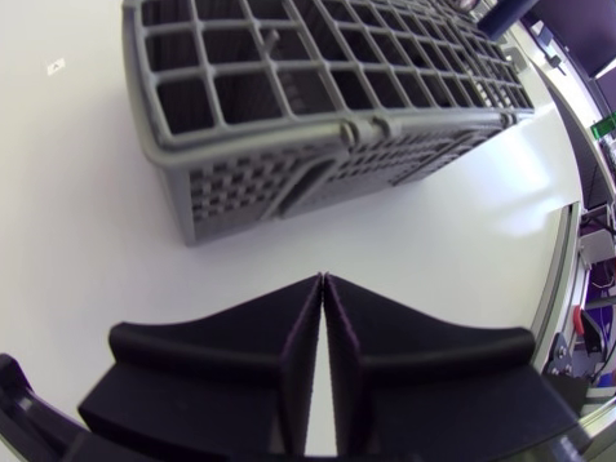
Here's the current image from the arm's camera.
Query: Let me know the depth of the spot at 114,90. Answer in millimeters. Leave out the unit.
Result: 166
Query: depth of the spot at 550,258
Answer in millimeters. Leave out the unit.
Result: 315
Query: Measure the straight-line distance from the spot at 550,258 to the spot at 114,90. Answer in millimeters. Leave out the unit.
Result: 538
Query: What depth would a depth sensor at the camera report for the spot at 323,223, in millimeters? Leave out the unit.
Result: 201
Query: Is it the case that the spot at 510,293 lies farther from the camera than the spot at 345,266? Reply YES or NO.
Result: YES.
